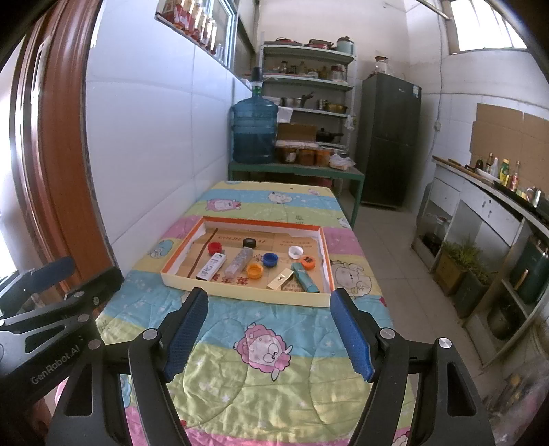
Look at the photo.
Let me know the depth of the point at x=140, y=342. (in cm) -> It's roughly 6.3 centimetres from the lens.
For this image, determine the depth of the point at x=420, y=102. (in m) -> About 1.436 metres from the camera.
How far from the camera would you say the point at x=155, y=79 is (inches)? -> Roughly 13.4 inches from the viewpoint.
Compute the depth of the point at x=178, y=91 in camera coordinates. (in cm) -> 46.0 centimetres.
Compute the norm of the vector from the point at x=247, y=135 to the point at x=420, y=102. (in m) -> Roughly 1.875 metres.
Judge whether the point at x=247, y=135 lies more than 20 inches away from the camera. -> Yes.
